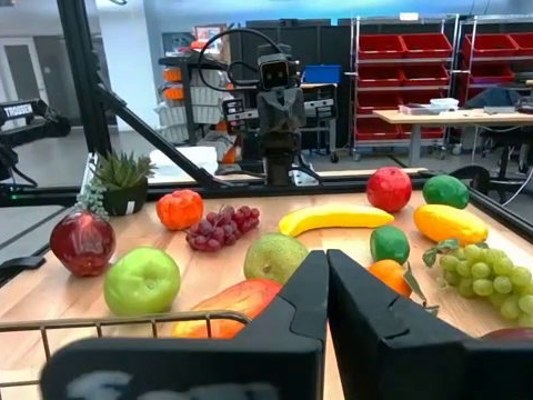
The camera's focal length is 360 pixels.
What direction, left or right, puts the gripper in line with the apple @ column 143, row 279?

left

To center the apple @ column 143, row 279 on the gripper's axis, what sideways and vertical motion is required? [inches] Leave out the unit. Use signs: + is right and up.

-6.2, -5.7

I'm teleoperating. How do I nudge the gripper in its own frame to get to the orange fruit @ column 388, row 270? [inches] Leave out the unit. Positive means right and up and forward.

3.7, -5.7, 9.3

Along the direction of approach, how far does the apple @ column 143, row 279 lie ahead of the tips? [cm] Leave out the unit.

21.5

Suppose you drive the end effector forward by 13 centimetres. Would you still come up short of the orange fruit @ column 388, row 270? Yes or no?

Yes.

